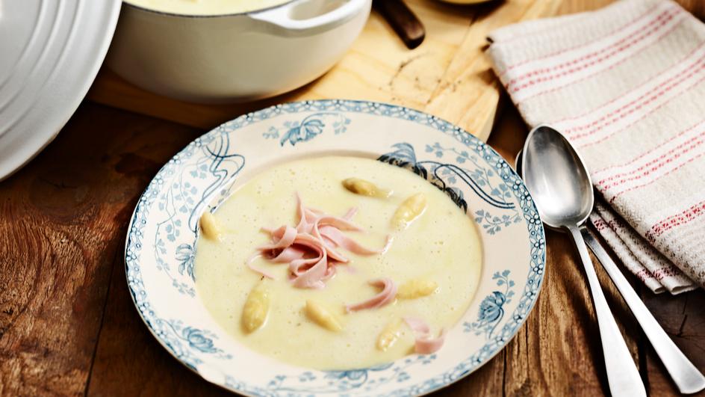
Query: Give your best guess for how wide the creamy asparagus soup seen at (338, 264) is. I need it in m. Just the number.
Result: 0.155
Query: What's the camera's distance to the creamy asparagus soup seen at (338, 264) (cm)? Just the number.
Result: 63.2
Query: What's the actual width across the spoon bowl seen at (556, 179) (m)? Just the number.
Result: 0.036
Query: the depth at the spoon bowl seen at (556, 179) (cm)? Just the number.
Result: 69.6
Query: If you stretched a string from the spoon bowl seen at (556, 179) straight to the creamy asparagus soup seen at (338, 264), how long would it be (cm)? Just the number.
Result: 15.3
